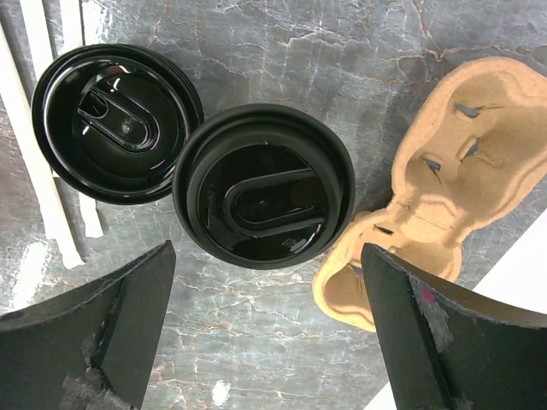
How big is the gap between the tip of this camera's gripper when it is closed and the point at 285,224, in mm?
15

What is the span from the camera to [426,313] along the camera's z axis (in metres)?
0.09

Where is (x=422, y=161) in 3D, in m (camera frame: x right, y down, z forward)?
(0.117, -0.034, 0.258)

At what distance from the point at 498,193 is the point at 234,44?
212mm

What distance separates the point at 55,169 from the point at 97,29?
94 mm

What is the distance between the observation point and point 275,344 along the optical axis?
1.120 ft

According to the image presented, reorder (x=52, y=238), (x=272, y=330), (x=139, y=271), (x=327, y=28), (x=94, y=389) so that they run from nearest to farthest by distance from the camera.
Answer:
(x=94, y=389), (x=139, y=271), (x=327, y=28), (x=52, y=238), (x=272, y=330)

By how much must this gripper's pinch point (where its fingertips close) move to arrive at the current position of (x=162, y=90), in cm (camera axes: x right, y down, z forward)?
(-5.8, -8.4, 3.4)

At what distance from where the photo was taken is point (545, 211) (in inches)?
11.54

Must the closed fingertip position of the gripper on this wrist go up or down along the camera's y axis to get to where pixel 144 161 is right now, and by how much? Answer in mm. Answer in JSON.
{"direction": "up", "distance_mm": 49}

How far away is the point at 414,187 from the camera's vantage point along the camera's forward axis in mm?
233

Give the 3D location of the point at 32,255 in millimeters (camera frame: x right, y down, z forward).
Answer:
(-201, 42, 278)

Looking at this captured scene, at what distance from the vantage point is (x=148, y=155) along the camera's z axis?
0.21 metres

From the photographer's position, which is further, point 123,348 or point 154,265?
point 154,265

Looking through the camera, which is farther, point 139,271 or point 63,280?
point 63,280

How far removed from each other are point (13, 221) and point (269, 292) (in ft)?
0.72

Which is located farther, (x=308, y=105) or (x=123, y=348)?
(x=308, y=105)

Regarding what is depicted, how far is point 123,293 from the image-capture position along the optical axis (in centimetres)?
9.8

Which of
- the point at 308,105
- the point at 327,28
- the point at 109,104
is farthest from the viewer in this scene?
the point at 308,105

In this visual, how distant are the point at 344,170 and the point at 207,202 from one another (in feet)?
0.21

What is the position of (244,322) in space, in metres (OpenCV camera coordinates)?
(-0.027, 0.114, 0.325)

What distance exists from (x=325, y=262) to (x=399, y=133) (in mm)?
113

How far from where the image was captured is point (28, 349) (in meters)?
0.06

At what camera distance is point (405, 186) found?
0.23 m

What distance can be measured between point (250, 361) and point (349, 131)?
254mm

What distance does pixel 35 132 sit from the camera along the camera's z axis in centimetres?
18.3

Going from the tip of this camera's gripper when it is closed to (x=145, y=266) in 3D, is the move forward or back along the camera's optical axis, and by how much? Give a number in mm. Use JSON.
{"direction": "back", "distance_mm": 32}
